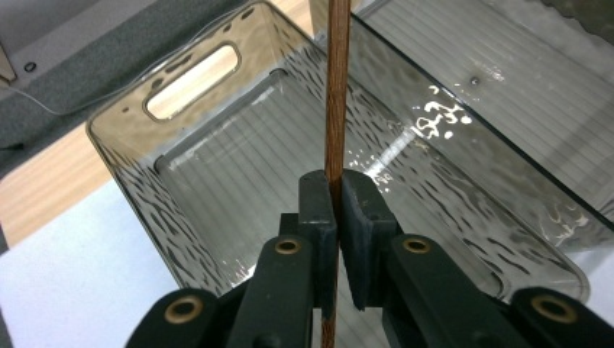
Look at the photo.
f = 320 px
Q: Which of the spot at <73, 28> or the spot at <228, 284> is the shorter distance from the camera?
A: the spot at <228, 284>
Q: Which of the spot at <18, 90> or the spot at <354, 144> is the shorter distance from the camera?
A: the spot at <354, 144>
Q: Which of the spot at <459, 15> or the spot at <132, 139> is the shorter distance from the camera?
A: the spot at <132, 139>
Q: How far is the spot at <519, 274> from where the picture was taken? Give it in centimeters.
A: 18.9 cm
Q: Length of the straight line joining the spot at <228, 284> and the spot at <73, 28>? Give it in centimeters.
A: 166.3 cm
